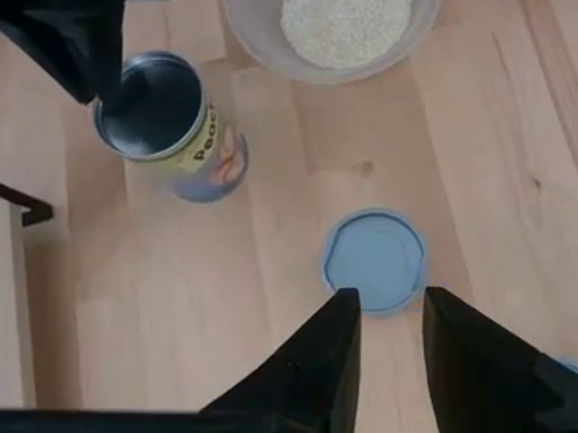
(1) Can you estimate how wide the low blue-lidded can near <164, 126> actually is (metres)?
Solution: 0.054 m
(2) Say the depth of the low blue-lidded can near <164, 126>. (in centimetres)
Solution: 29.6 cm
